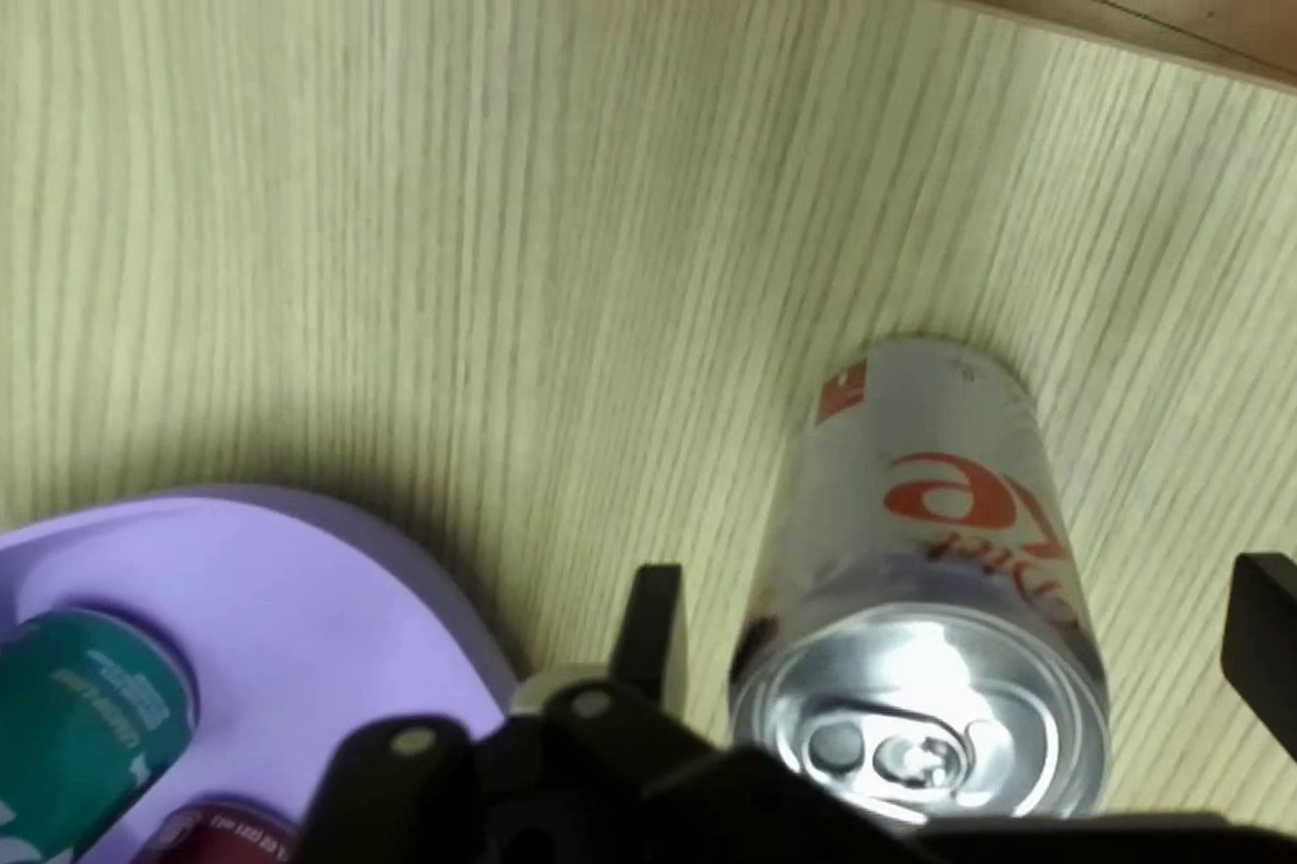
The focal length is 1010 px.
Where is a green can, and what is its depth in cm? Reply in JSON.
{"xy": [18, 757], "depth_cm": 24.3}
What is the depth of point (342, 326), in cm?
24.3
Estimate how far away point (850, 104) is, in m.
0.204
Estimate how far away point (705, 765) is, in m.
0.096
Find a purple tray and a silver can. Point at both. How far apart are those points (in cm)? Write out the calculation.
Purple tray: at (319, 623), depth ≈ 28.3 cm
Silver can: at (919, 681), depth ≈ 14.0 cm
Gap across the image ≈ 14.7 cm
Depth gap = 28.3 - 14.0 = 14.3 cm
Total distance = √(gap across the image² + depth gap²) = √(14.7² + 14.3²) = 20.5 cm
